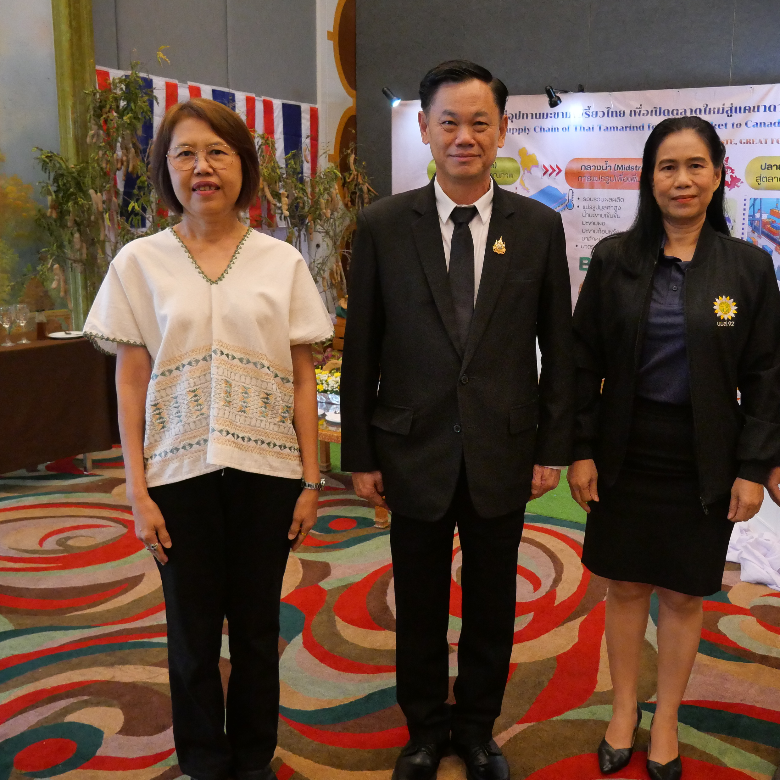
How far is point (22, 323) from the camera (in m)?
4.130
